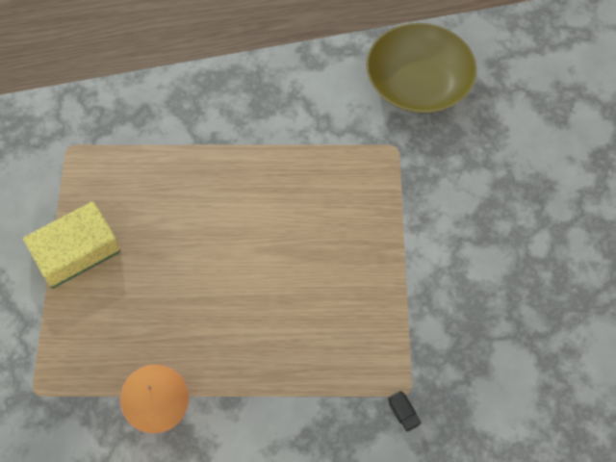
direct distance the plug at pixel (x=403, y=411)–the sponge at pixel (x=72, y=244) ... 0.429 meters
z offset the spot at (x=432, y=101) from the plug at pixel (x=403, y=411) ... 0.209 meters
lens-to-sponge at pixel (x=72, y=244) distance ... 1.111 meters
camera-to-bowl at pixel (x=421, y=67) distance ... 1.275 meters
